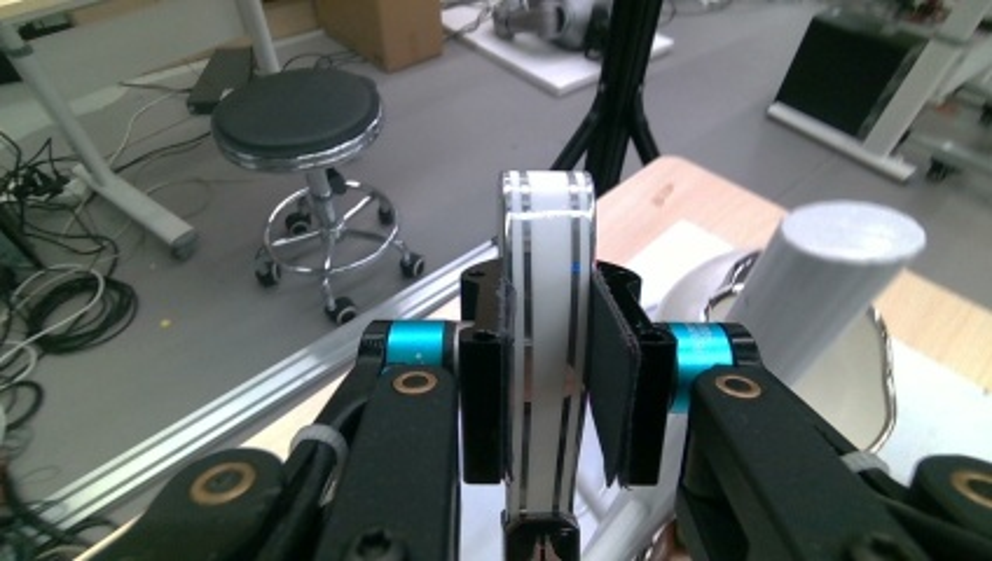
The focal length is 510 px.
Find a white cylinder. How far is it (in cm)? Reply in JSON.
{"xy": [845, 244], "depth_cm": 8.4}
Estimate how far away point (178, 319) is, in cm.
115.7
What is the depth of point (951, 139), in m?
1.834
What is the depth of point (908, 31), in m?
1.597
